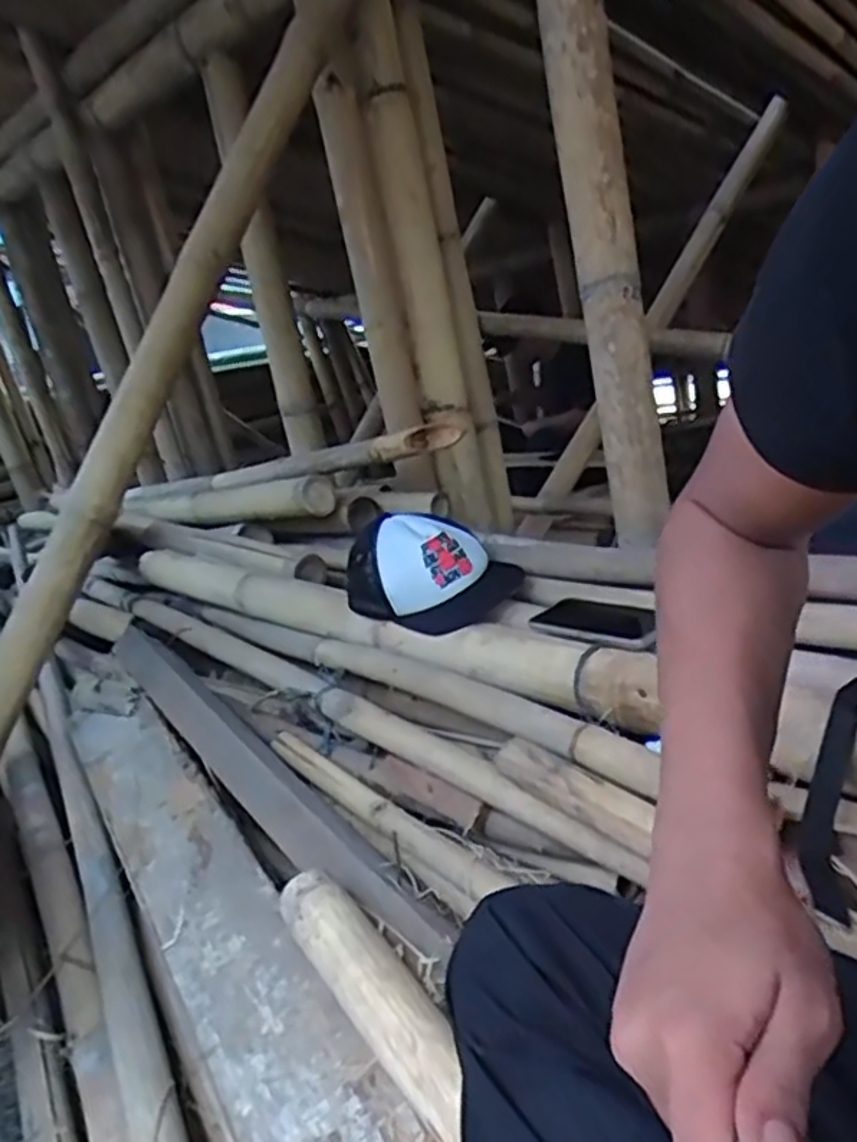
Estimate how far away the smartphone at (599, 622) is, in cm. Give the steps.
Opposite edges: (530, 618), (655, 636)
Actual size across the view: about 14.4 cm
Apparent size = sqrt((655 - 530)^2 + (636 - 618)^2) = 126 px
Focal length: about 820 px
Distance from the camera = focal length * actual size / apparent size = 820 * 14.4 / 126 = 93.7 cm
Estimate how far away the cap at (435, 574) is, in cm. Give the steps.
Opposite edges: (345, 574), (524, 574)
Actual size across the view: about 24.9 cm
Apparent size = 524 - 345 = 179 px
Distance from the camera = focal length * actual size / apparent size = 820 * 24.9 / 179 = 114.1 cm
